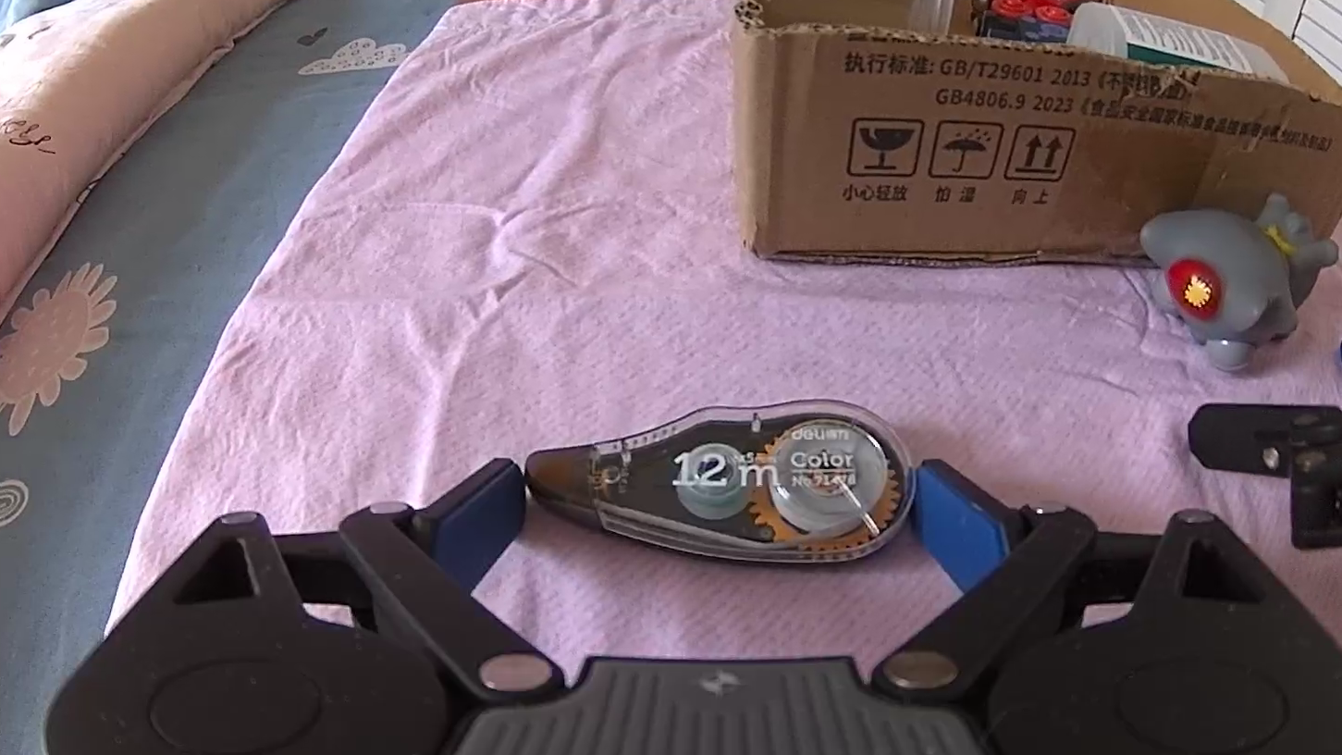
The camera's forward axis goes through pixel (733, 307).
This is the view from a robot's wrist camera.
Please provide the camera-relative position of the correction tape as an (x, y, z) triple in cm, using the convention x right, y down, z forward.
(1.5, 3.5, 13.5)
